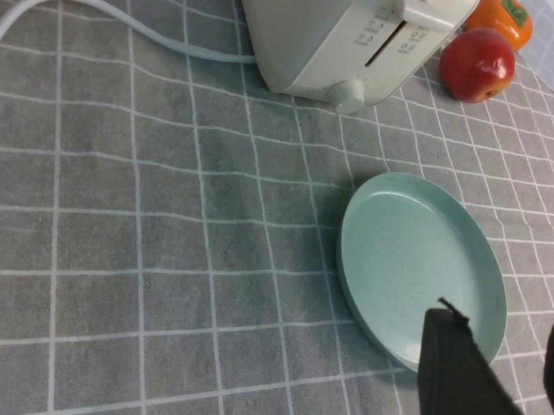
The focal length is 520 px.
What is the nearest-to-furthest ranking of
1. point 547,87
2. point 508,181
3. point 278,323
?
point 278,323
point 508,181
point 547,87

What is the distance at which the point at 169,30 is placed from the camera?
423 mm

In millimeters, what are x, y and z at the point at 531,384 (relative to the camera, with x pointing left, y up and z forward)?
(-259, -180, 518)

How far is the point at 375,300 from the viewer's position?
40.6 centimetres

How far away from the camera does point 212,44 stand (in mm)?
442

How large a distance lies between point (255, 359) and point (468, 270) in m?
0.242

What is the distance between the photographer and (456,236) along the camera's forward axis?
0.503 meters

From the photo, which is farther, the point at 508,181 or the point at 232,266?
the point at 508,181

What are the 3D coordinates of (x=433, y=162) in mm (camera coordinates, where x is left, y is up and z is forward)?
(-174, 51, 574)

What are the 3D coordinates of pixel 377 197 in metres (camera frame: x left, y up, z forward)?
(-0.094, 0.009, 0.479)

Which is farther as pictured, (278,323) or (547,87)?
(547,87)

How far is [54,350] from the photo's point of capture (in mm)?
291

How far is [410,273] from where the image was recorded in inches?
17.55

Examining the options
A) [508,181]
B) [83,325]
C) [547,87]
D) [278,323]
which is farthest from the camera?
[547,87]

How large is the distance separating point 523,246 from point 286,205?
0.340 metres

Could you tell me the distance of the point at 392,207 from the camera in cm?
48.2

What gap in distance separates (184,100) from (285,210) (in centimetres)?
11.8

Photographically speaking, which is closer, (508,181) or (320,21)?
(320,21)

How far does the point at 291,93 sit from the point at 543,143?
0.490m

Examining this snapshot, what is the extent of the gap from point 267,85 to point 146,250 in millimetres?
202

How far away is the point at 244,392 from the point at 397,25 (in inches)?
11.06

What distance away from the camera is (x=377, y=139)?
531 millimetres

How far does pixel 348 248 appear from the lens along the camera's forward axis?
419 mm
